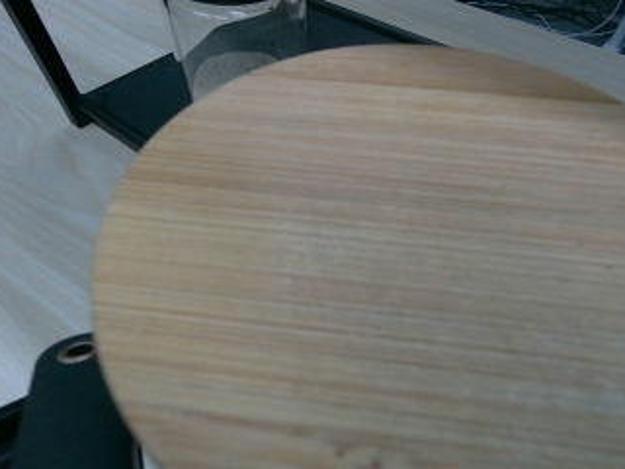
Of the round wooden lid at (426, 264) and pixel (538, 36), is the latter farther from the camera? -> Yep.
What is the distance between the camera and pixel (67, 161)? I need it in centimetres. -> 24.6 cm.
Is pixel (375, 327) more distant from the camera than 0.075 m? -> Nope.
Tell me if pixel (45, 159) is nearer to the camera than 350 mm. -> Yep.
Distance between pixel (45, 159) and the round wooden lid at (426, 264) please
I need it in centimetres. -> 25.8 cm.
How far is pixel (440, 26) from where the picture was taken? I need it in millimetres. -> 349 mm.
